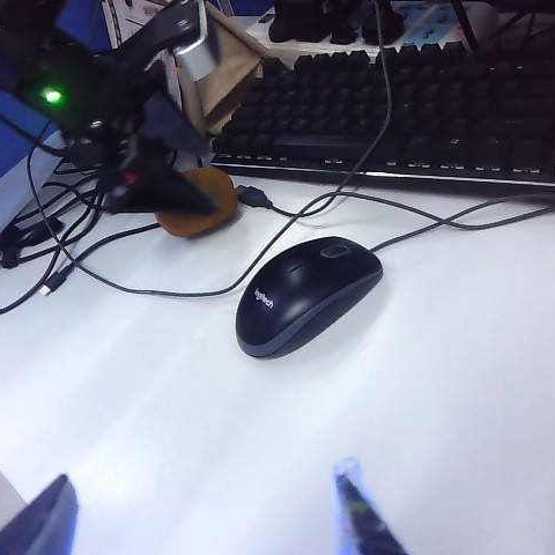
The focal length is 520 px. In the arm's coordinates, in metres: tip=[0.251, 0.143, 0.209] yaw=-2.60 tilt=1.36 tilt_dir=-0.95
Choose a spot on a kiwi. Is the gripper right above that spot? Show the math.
Kiwi: pixel (206, 189)
Spot straight below the gripper: below the image
Error right in the image ≈ -0.088 m
Error up in the image ≈ 0.320 m
Image right, in the arm's axes = (cos(yaw), sin(yaw)) = (cos(-2.60), sin(-2.60)) = (-0.857, -0.516)
Image up, in the arm's axes = (-sin(yaw), cos(yaw)) = (0.516, -0.857)
Move = error right × image right + error up × image up = -0.088 × (-0.857, -0.516) + 0.320 × (0.516, -0.857) = (0.241, -0.229) m
New position = tip + move = (0.251, 0.143) + (0.241, -0.229) = (0.492, -0.086) m
Distance to move = √(0.241² + (-0.229)²) = 0.332 m
Lined up (within 0.02 m)? 0.332 ≥ 0.02, so no
